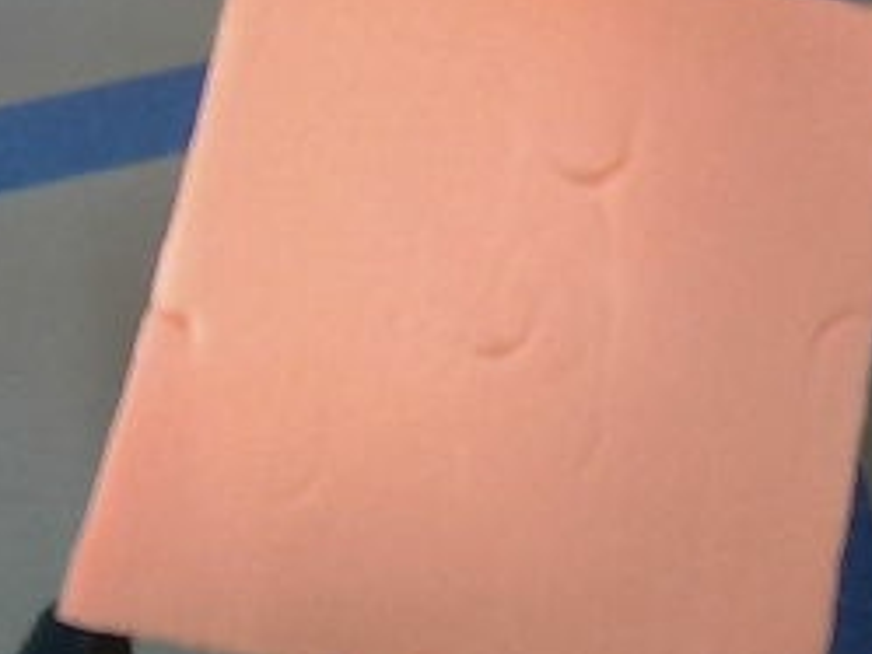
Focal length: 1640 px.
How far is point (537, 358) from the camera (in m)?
0.13
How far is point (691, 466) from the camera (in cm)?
13.2
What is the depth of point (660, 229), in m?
0.13
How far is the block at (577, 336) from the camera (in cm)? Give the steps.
True span ≈ 5.8 cm
Endpoints: (165, 238), (863, 404)
Span in the image = sqrt((863 - 165)^2 + (404 - 238)^2) = 717 px
Depth = focal length * true span / span in the image = 1640 * 5.8 / 717 = 13.3 cm
